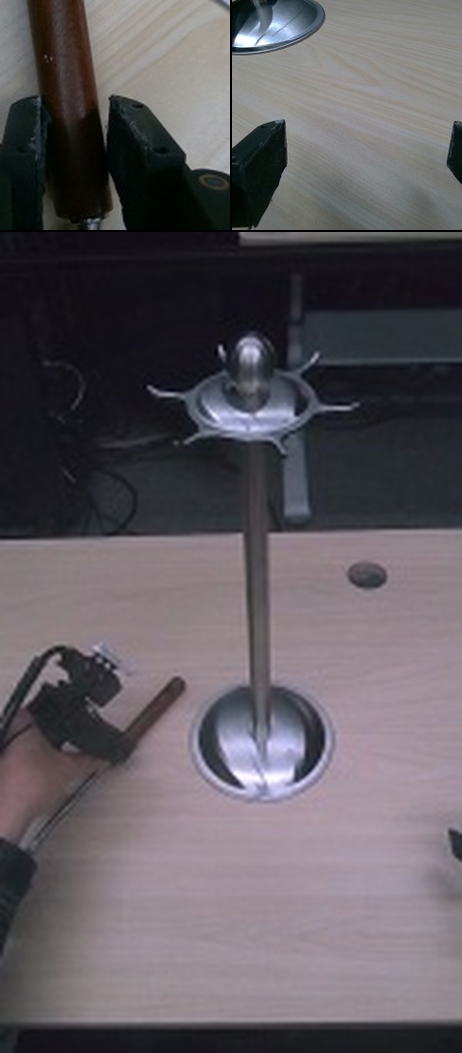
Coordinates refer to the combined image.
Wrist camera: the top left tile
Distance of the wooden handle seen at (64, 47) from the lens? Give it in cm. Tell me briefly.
The distance between the lens and the wooden handle seen at (64, 47) is 9.2 cm.

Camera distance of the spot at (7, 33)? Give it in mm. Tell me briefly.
Along the camera's viewing axis, the spot at (7, 33) is 115 mm out.

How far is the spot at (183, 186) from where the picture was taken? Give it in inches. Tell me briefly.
In this image, the depth of the spot at (183, 186) is roughly 2.9 in.

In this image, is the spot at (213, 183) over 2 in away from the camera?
Yes

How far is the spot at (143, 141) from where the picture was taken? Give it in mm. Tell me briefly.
The camera is separated from the spot at (143, 141) by 79 mm.

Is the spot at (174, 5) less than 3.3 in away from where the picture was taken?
No

